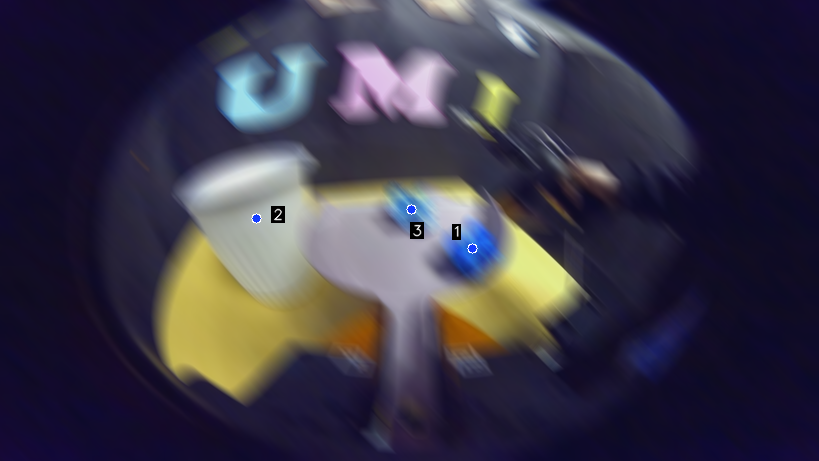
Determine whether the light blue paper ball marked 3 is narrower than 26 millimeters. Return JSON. {"estimate": false}
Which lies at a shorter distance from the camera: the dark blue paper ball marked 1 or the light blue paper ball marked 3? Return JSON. {"estimate": "dark blue paper ball"}
